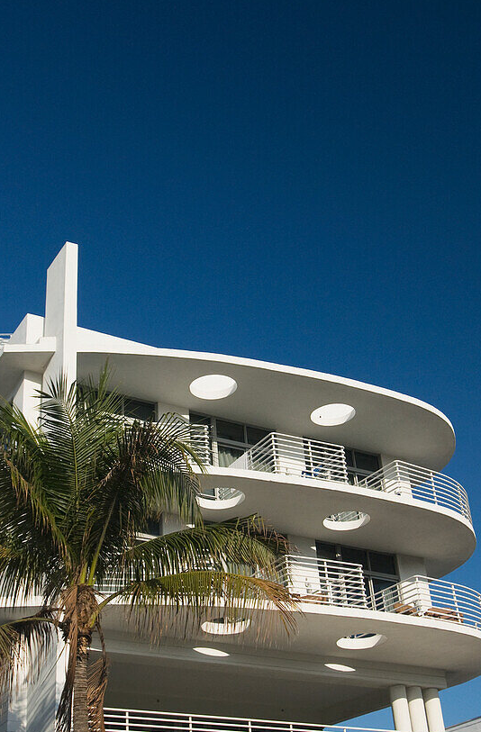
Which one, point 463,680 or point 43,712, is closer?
point 43,712

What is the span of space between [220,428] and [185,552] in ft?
47.4

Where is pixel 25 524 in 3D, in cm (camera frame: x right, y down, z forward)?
(-309, 228, 1364)

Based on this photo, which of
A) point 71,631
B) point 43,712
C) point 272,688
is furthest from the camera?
point 272,688

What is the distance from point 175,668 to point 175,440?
41.2ft

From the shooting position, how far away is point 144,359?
2467 cm

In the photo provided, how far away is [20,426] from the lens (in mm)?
14279

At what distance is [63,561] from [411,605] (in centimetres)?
1456

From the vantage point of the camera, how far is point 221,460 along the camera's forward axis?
1081 inches

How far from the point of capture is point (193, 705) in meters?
27.7

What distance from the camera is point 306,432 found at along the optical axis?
29155mm

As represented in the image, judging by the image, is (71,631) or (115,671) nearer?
(71,631)

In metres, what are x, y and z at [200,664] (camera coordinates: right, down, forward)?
(-1.02, 7.60, 24.13)

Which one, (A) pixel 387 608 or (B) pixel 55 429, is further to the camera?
(A) pixel 387 608

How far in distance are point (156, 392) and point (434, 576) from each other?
37.5 feet

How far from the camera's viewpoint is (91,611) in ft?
43.3

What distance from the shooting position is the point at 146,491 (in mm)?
13989

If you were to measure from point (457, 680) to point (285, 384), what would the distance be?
35.3 feet

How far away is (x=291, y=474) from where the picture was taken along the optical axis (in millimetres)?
26747

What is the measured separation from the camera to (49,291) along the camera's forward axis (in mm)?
24328

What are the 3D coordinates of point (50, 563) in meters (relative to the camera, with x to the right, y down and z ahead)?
(-2.77, 2.88, 13.82)

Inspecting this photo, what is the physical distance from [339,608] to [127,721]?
666cm

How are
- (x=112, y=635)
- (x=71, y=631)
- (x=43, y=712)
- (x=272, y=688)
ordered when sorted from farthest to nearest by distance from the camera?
(x=272, y=688), (x=112, y=635), (x=43, y=712), (x=71, y=631)
